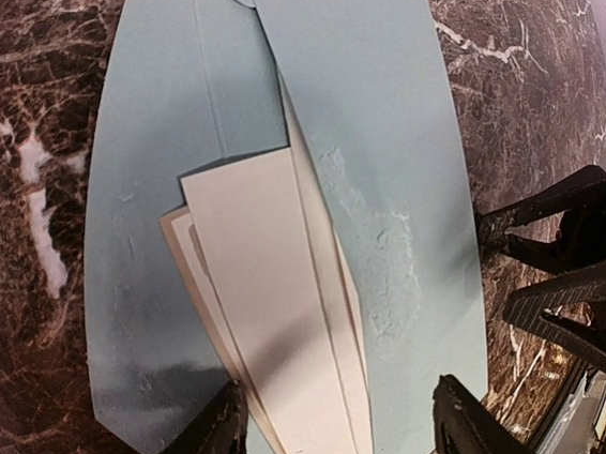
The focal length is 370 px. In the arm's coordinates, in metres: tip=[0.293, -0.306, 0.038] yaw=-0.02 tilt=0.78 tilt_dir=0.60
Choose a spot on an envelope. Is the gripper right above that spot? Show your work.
Envelope: pixel (206, 40)
Spot straight below the gripper: (303, 373)
Error right in the picture: about -0.029 m
Error up in the picture: about 0.100 m
Picture right, in the arm's axes = (cos(yaw), sin(yaw)) = (cos(-0.02), sin(-0.02)) = (1.000, -0.020)
Picture up, in the arm's axes = (-sin(yaw), cos(yaw)) = (0.020, 1.000)
Move = error right * picture right + error up * picture up = -0.029 * (1.000, -0.020) + 0.100 * (0.020, 1.000) = (-0.027, 0.101) m
Target = tip + move = (0.293, -0.306) + (-0.027, 0.101) = (0.266, -0.205) m
Distance to move = sqrt((-0.027)^2 + 0.101^2) = 0.105 m
Lined up (within 0.02 m)? 0.105 >= 0.02, so no
